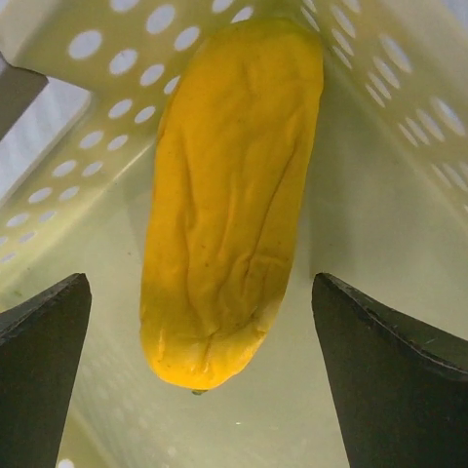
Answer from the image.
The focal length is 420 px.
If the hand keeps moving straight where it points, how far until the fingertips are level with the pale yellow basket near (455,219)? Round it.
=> Approx. 1 cm.
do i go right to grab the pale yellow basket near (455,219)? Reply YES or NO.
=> YES.
